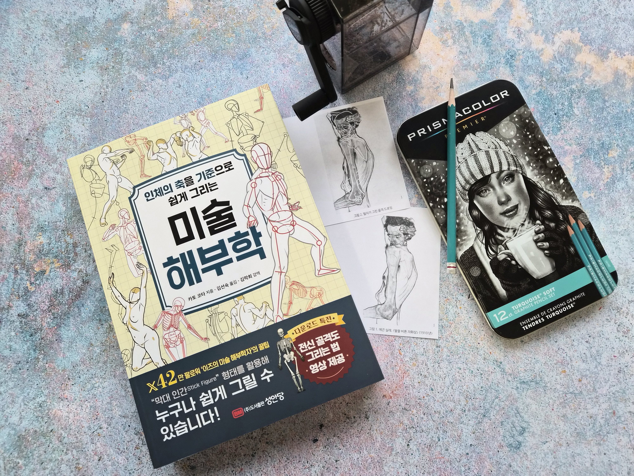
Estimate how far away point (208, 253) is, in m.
0.33
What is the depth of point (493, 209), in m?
0.34
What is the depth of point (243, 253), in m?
0.33
